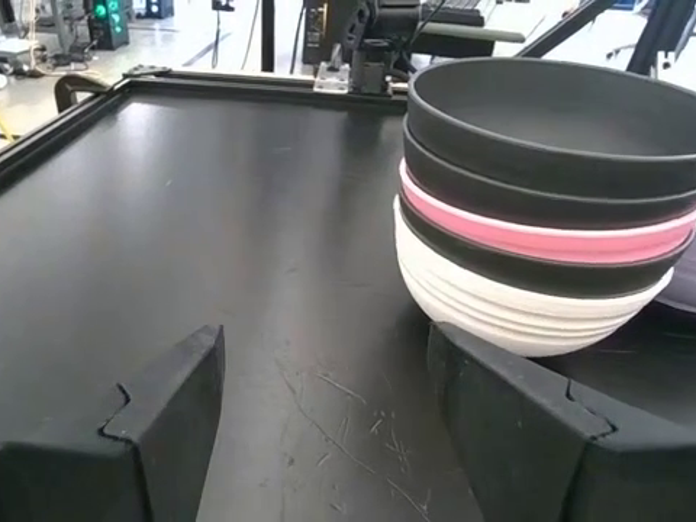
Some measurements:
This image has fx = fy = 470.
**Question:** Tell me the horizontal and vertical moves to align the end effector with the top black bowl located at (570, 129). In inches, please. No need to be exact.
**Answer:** right: 6 inches and up: 1 inch

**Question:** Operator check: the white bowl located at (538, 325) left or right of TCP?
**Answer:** right

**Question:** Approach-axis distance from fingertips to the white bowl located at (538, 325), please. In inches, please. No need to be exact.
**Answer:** about 4 inches

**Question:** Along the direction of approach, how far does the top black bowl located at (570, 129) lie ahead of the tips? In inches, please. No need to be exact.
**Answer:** about 8 inches

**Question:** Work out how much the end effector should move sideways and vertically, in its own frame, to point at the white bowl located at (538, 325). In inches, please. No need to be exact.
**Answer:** right: 4 inches and down: 2 inches

